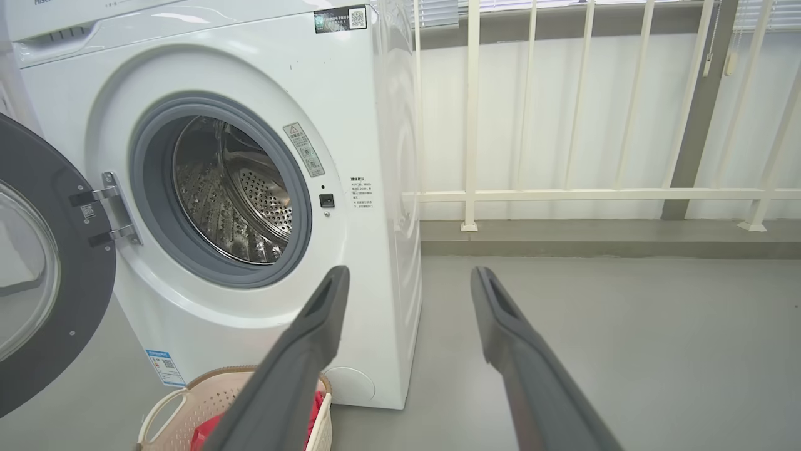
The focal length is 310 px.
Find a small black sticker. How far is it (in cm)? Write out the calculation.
Position in the image: (340, 19)
Edges: (315, 21), (366, 16)
Span in pixels = sqrt((366 - 315)^2 + (21 - 16)^2) = 51 px
Physical span: about 6.5 cm
Distance from the camera = focal length * physical span / span in pixels = 310 * 6.5 / 51 = 39.5 cm
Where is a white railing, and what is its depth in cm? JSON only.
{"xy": [448, 196], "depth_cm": 138.9}
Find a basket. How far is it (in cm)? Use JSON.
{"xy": [209, 393], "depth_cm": 61.5}
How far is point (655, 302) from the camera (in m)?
0.936
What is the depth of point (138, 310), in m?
0.647
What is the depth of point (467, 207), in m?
1.380
